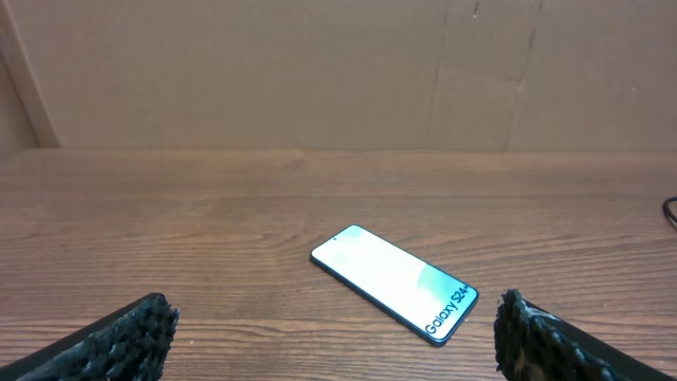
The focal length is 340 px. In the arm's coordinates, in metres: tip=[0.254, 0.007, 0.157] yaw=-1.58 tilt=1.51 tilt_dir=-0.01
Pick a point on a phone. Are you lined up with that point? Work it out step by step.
Phone: pixel (428, 301)
Spot straight below the gripper: below the picture
Offset right in the picture ≈ 0.085 m
Offset up in the picture ≈ 0.156 m
Picture right, in the arm's axes = (cos(yaw), sin(yaw)) = (cos(-1.58), sin(-1.58)) = (-0.009, -1.000)
Picture up, in the arm's axes = (-sin(yaw), cos(yaw)) = (1.000, -0.009)
Move = offset right · picture right + offset up · picture up = 0.085 · (-0.009, -1.000) + 0.156 · (1.000, -0.009) = (0.155, -0.086) m
Target = tip + move = (0.254, 0.007) + (0.155, -0.086) = (0.409, -0.079) m
Length of the move = √(0.155² + (-0.086)²) = 0.177 m
Lined up (within 0.02 m)? 0.177 ≥ 0.02, so no
